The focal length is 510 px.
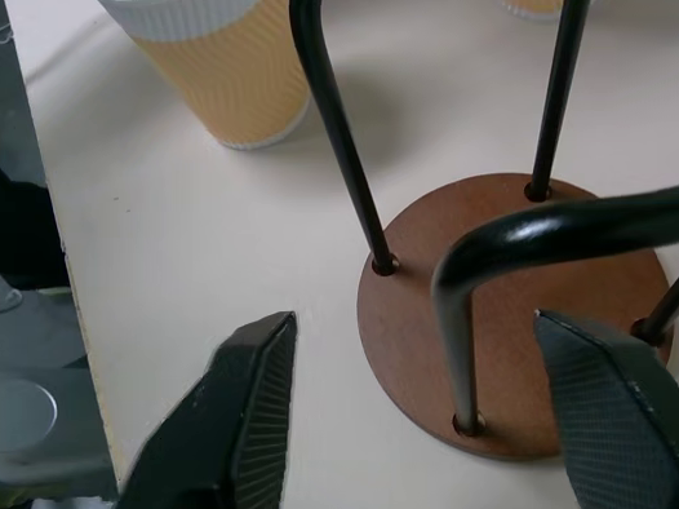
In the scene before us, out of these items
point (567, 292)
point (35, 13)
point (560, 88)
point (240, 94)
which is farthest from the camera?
point (35, 13)

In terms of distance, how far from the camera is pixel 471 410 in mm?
126

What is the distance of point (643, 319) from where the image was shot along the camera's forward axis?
0.158m

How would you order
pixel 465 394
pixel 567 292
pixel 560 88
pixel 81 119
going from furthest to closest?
pixel 81 119 > pixel 567 292 > pixel 560 88 > pixel 465 394

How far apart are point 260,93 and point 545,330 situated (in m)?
0.164

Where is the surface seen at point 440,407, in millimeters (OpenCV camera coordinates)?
(34, 52, 169)

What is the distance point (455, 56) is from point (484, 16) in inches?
1.19

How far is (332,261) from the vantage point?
0.694ft

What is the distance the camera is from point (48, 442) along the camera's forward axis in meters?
0.369

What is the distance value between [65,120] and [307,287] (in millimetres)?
190

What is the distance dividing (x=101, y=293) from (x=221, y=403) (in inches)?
7.51

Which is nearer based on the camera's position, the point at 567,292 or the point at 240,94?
the point at 567,292

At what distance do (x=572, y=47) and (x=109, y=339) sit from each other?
8.11 inches

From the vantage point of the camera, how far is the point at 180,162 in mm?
260

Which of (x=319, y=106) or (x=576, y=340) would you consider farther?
(x=319, y=106)

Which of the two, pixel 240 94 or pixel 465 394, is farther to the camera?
pixel 240 94

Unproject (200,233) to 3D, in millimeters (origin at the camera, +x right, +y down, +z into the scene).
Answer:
(-63, -10, 236)

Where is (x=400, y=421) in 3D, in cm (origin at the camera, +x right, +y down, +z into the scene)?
(2.2, 5.9, 17.6)

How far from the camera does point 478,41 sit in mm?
247

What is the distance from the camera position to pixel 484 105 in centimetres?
22.8

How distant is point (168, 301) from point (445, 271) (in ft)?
0.592

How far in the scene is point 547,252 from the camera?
0.058 meters

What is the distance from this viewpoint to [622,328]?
166mm
